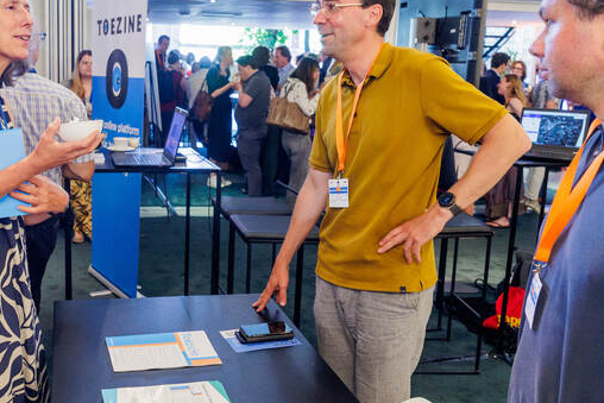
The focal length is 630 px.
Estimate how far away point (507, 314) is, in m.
3.510
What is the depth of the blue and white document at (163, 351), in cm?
150.6
